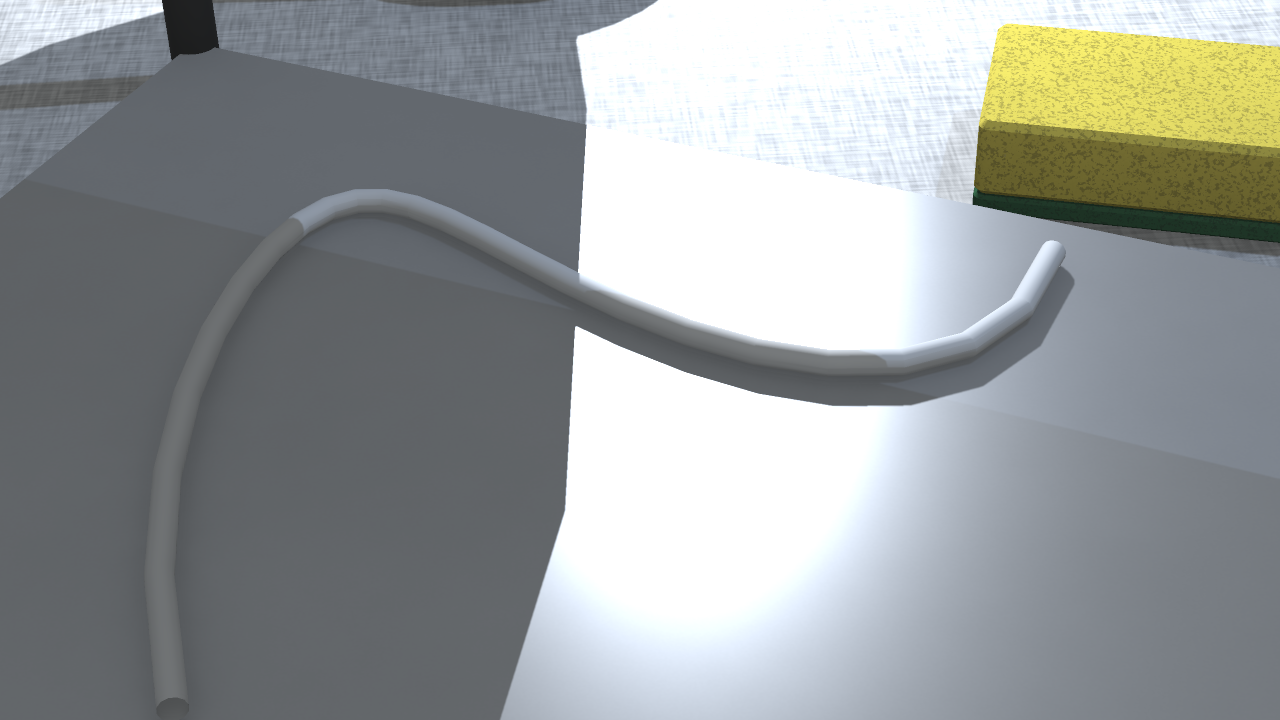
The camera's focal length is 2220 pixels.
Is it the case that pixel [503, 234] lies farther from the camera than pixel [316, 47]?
no

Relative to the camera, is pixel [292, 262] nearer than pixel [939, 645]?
no

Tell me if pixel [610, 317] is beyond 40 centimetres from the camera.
yes

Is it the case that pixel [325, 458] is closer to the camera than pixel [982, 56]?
yes

